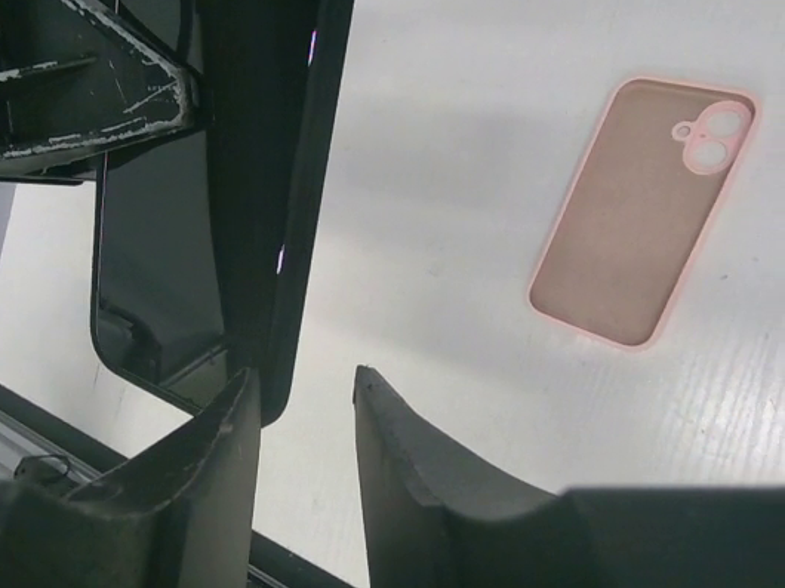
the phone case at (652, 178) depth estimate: 32.7 cm
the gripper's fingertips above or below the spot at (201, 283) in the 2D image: below
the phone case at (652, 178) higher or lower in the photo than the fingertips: higher
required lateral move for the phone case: right
